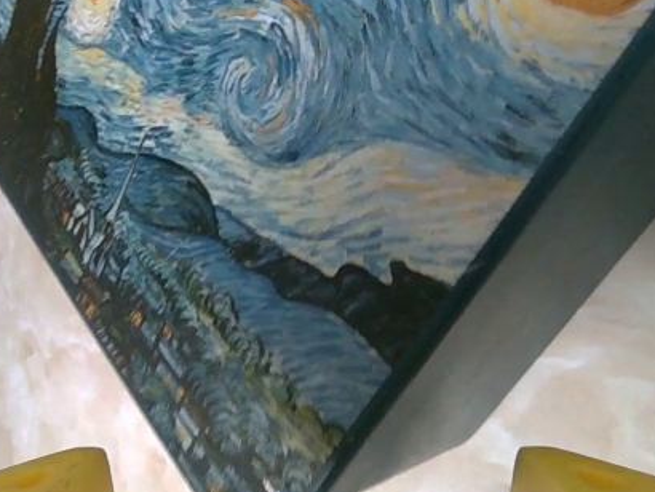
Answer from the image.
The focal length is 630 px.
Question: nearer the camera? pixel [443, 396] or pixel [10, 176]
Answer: Pixel [443, 396].

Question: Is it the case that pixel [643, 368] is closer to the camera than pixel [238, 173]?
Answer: No.

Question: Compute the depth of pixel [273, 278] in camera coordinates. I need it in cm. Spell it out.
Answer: Eleven centimetres.

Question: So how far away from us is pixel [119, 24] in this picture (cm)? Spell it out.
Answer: Fourteen centimetres.

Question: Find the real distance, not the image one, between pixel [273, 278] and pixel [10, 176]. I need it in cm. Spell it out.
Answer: Ten centimetres.

